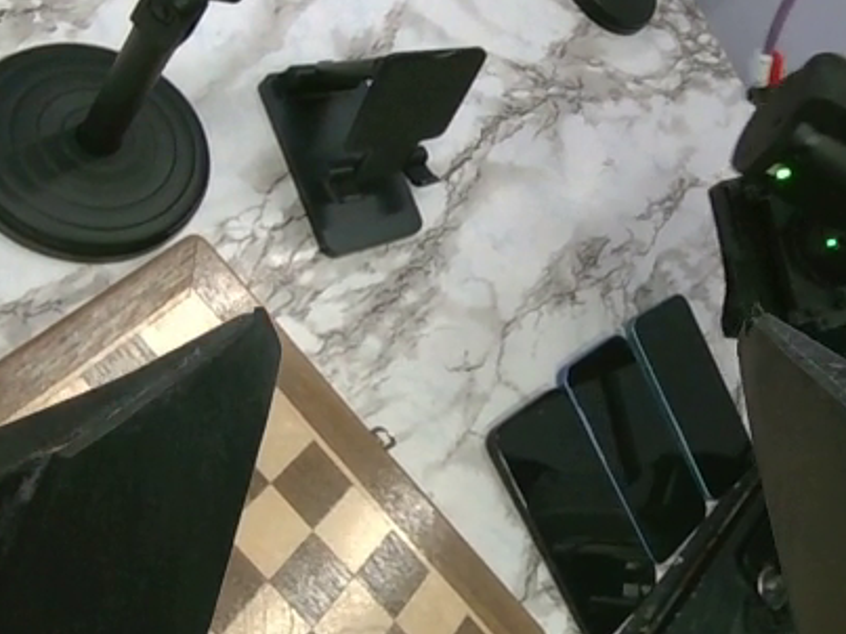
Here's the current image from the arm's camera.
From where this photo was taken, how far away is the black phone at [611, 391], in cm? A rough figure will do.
56cm
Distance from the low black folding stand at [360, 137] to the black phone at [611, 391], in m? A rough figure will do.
0.25m
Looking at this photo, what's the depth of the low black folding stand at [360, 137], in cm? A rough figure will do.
43cm
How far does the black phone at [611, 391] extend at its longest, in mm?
145mm
